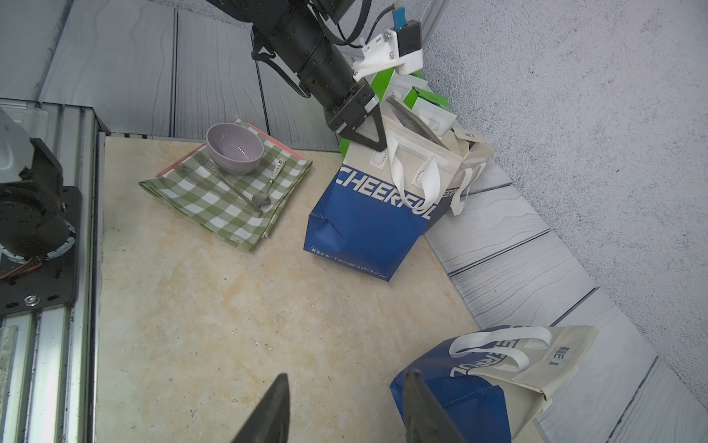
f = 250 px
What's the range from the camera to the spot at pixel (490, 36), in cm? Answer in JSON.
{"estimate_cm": 54.0}
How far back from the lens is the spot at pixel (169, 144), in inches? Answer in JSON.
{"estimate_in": 20.9}
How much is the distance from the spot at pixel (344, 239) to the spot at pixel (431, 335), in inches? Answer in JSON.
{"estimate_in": 10.7}
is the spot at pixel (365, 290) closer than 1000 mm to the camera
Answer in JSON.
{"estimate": true}
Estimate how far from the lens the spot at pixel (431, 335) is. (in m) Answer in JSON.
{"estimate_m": 0.529}
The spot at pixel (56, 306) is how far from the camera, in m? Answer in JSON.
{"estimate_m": 0.325}
